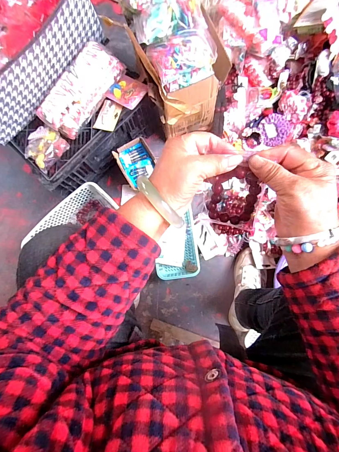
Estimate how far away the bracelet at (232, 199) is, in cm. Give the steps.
Edge pixels: (238, 166), (238, 224)
Real size ≈ 7.4 cm
Size in the image = 224 - 166 = 58 px
Focal length ≈ 240 px
Distance = focal length * real size / size in the image = 240 * 7.4 / 58 = 30.6 cm
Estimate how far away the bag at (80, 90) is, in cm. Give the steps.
Edge pixels: (109, 51), (52, 129)
Real size ≈ 24.1 cm
Size in the image = sqrt((109 - 52)^2 + (129 - 51)^2) = 97 px
Distance = focal length * real size / size in the image = 240 * 24.1 / 97 = 59.6 cm
